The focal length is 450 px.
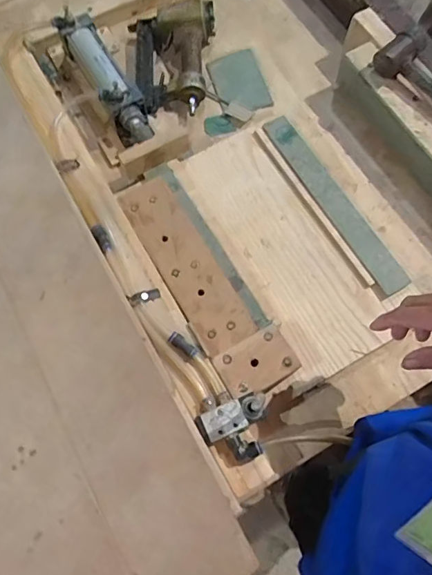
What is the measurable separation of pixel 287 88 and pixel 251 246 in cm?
35.6

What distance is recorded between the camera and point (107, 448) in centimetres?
48.5

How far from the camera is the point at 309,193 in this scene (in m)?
0.74

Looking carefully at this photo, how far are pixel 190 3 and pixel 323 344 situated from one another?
2.232 ft

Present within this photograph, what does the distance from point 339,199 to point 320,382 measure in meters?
0.29

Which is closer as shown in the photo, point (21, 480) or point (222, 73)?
point (21, 480)

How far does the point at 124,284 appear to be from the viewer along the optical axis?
0.61 meters

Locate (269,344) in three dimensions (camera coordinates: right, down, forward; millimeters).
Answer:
(71, 76, 600)

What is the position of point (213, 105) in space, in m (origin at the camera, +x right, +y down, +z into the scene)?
(-0.005, -0.340, 0.833)

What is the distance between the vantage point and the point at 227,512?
463mm

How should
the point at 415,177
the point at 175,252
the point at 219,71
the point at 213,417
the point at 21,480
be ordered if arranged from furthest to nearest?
1. the point at 219,71
2. the point at 415,177
3. the point at 175,252
4. the point at 213,417
5. the point at 21,480

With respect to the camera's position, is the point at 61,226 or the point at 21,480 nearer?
the point at 21,480

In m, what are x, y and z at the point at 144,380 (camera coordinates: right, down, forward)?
(-0.082, 0.106, 0.510)

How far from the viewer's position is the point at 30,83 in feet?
2.43

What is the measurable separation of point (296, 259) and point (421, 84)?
345 mm

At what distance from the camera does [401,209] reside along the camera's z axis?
0.76m

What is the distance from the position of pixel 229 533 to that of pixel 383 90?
27.19 inches

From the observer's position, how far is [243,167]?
0.76 metres

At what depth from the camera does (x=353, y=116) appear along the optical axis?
2.578 ft

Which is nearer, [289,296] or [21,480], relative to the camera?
[21,480]

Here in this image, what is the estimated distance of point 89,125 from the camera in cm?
82.0

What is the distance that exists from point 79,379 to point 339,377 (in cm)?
37.2

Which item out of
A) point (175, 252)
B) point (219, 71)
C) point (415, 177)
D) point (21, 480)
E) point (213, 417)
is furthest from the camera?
point (219, 71)
